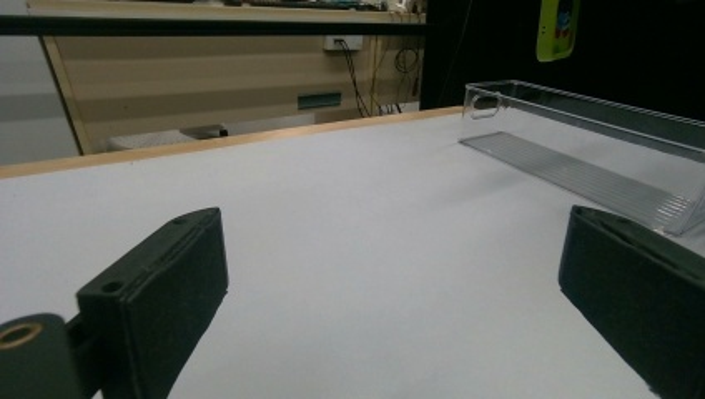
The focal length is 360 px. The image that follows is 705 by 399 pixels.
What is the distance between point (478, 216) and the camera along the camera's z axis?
0.305m

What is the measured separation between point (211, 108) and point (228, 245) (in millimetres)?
1283

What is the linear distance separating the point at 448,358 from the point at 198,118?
1.418m

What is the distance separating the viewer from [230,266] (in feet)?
0.768

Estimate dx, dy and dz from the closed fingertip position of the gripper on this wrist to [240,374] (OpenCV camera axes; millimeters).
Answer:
(-62, 75, 53)

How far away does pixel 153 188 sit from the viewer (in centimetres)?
32.4

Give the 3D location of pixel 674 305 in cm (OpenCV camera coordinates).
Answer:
(5.9, 1.9, 6.5)

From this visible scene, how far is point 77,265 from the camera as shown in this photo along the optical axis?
228mm

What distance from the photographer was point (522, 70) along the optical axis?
1.161 m

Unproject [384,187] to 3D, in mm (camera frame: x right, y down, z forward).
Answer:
(32, -11, 348)

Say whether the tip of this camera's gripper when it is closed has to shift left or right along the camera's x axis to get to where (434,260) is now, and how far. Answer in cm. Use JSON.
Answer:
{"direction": "right", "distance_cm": 4.7}

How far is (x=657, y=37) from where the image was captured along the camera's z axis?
0.803 metres

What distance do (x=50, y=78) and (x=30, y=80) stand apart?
0.048 m

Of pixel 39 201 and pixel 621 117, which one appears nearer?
pixel 39 201

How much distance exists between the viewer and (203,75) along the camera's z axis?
1.319 metres

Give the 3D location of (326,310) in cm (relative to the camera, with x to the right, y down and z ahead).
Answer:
(-1.4, 6.3, 20.4)

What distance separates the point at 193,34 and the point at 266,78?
18.92 inches

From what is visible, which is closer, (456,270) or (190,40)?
(456,270)

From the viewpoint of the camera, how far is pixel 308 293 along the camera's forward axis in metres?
0.215

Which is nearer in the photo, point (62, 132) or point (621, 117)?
point (621, 117)

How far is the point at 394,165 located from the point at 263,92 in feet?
3.961

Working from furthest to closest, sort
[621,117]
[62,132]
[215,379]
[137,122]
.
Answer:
[137,122]
[62,132]
[621,117]
[215,379]

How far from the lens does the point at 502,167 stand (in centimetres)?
40.9

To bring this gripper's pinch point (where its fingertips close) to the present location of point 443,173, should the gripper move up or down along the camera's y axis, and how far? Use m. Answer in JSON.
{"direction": "up", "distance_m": 0.033}

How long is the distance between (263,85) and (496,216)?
1326mm

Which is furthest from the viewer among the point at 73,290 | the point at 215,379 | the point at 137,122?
the point at 137,122

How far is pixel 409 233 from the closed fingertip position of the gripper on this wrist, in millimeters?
170
